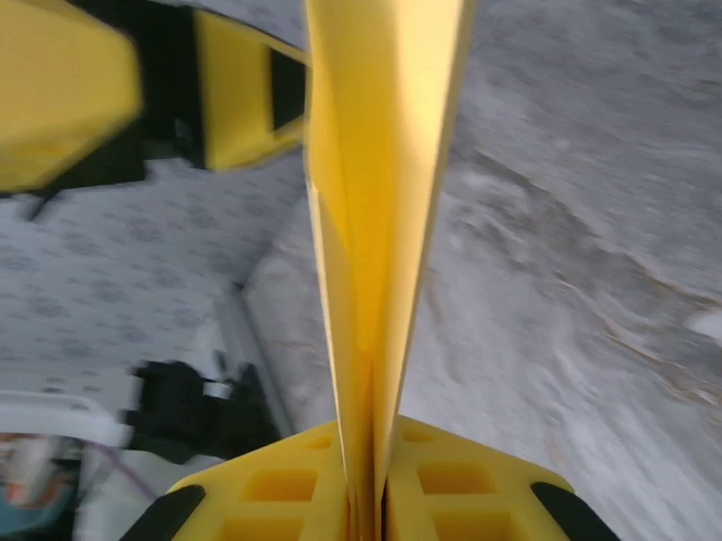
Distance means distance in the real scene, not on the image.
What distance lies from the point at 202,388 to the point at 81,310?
0.342 meters

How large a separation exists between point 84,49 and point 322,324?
16.98 inches

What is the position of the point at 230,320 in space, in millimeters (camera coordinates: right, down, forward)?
(-205, 78, 686)

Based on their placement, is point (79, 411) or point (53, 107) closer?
point (53, 107)

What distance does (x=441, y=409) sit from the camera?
339mm

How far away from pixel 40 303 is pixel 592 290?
28.55 inches

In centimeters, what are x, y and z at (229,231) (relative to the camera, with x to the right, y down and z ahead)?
(-21.5, -6.4, 71.2)

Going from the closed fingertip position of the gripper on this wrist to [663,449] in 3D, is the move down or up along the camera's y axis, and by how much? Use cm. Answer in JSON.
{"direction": "down", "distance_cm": 5.7}

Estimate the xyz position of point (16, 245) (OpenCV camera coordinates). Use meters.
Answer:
(-0.476, -0.036, 0.600)

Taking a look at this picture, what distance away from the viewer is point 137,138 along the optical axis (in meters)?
0.170

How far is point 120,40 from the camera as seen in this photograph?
0.298 feet

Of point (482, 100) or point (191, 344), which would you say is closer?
point (482, 100)

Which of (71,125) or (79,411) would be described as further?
(79,411)

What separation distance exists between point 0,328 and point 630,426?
0.787 m

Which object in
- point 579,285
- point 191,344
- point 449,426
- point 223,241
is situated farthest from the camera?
point 191,344

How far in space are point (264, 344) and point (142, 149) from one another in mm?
442

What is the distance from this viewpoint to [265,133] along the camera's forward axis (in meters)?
0.155

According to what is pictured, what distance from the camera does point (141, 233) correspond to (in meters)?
0.660

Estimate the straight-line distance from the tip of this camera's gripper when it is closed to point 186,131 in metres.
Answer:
0.142

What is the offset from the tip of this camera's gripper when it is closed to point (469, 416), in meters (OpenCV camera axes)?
(0.077, 0.070, 0.225)

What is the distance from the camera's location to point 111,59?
0.090m

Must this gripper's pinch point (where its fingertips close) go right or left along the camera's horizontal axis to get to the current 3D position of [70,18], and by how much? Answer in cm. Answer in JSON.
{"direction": "left", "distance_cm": 6.0}

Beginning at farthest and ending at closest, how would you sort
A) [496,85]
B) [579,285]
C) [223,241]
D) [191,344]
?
1. [191,344]
2. [223,241]
3. [496,85]
4. [579,285]

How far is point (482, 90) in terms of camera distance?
1.474 ft

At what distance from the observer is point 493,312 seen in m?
0.337

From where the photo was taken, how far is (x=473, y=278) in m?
0.365

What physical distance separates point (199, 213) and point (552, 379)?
1.863ft
